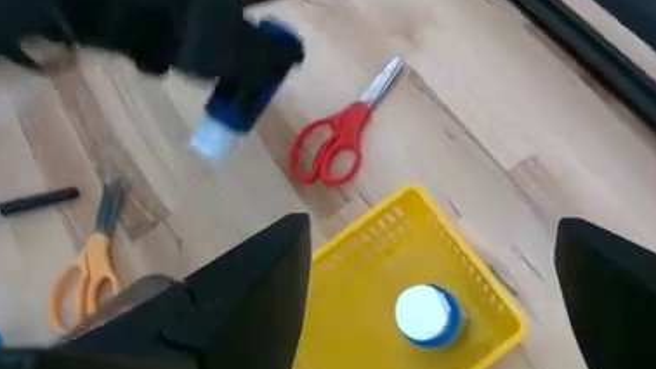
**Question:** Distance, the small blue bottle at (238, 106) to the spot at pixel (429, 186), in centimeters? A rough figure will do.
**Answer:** 15

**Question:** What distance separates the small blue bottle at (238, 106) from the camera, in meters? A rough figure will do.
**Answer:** 0.36

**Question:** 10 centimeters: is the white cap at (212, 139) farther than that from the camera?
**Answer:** yes

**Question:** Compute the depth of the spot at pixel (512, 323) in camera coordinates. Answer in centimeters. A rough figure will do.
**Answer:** 32

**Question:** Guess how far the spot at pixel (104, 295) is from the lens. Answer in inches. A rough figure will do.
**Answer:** 18

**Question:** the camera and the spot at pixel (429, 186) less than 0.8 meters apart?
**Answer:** yes

